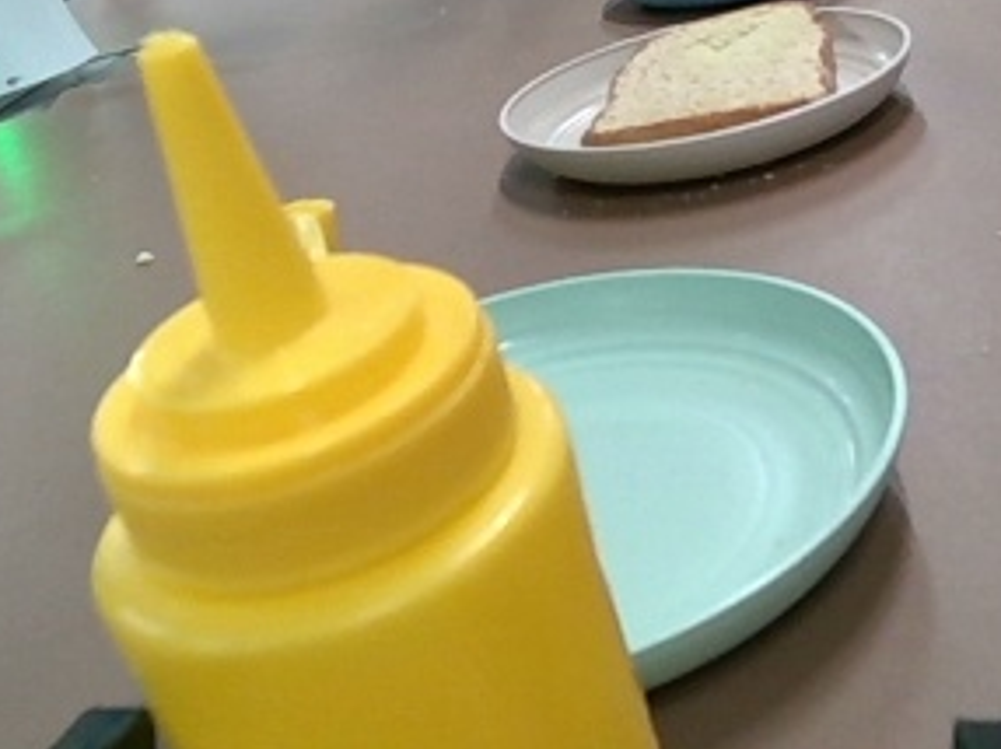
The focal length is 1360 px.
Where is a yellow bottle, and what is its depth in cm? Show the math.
Location: (348, 579)
Endpoints: (129, 655), (585, 521)
Apparent span = √((585 − 129)² + (655 − 521)²) = 475 px
Actual span ≈ 4.2 cm
Depth = focal length × actual span / apparent span = 1360 × 4.2 / 475 = 12.0 cm
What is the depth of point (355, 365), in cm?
11.6
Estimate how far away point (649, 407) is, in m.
0.400
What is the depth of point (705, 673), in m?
0.296
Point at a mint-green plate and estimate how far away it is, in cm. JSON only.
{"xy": [729, 397], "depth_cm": 39.4}
